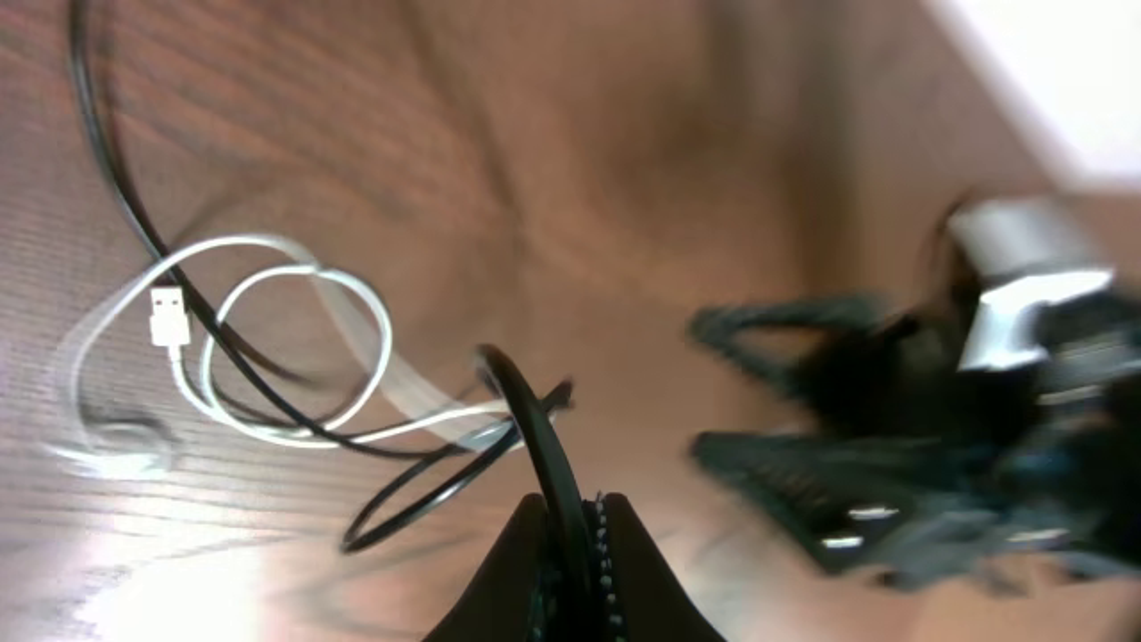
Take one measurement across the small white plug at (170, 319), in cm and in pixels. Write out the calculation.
Real size ≈ 2.7 cm
Edge pixels: (170, 288), (170, 346)
Size in the image = 346 - 288 = 58 px
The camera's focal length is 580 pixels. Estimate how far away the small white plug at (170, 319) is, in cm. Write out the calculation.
Depth = focal length * real size / size in the image = 580 * 2.7 / 58 = 27.0 cm
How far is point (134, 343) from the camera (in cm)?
25.4
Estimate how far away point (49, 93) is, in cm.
22.1
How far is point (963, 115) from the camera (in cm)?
60.9
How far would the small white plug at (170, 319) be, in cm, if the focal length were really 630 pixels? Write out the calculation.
Depth = focal length * real size / size in the image = 630 * 2.7 / 58 = 29.3 cm
